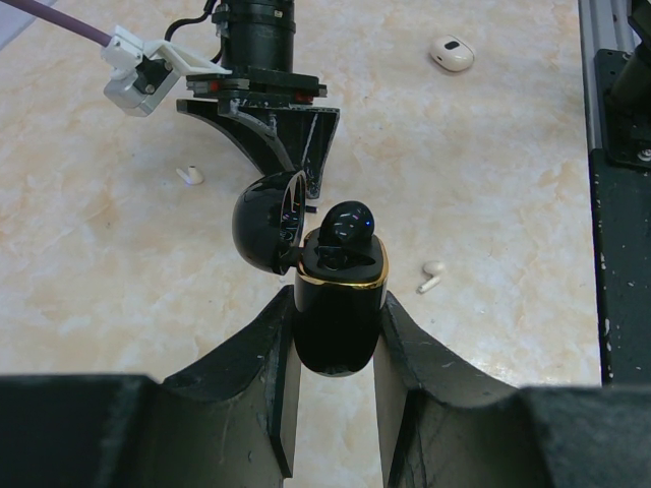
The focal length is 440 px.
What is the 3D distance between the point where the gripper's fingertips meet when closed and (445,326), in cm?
23.1

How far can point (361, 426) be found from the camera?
31.5 cm

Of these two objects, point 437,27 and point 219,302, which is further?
point 437,27

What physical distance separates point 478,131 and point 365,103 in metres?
0.130

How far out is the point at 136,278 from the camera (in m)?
0.379

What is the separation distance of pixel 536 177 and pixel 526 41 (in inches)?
9.50

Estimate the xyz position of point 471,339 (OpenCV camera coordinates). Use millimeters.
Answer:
(117, 76, 349)

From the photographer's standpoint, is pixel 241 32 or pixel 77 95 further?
pixel 77 95

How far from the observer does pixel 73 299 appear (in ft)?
1.206

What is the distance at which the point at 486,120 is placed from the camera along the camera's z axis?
0.486m

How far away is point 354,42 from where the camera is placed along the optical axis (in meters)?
0.563

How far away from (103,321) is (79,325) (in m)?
0.018

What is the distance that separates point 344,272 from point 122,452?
6.8 cm

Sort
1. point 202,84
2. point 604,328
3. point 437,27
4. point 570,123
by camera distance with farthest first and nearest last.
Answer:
point 437,27, point 570,123, point 604,328, point 202,84

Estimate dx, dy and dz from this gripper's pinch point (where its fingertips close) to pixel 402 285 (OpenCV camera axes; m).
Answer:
(0.062, 0.016, 0.226)

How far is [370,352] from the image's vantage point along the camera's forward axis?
108mm

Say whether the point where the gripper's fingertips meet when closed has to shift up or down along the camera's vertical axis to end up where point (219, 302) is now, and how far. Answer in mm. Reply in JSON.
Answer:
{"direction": "down", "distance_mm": 29}

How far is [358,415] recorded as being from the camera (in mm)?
319

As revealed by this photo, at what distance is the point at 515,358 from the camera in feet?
1.119

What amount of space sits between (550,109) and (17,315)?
569 mm

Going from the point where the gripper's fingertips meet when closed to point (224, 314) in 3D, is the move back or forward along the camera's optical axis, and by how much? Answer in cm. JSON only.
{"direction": "forward", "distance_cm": 21.2}

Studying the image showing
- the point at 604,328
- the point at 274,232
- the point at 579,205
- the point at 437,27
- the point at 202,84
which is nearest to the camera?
the point at 274,232

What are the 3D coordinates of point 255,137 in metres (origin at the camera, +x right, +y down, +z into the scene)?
(-0.060, -0.092, 0.382)

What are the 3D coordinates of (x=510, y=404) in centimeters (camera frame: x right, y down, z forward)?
(1.5, 1.3, 3.5)

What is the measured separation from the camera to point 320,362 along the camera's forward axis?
10.6cm

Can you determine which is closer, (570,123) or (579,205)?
(579,205)

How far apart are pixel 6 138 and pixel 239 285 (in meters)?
0.316
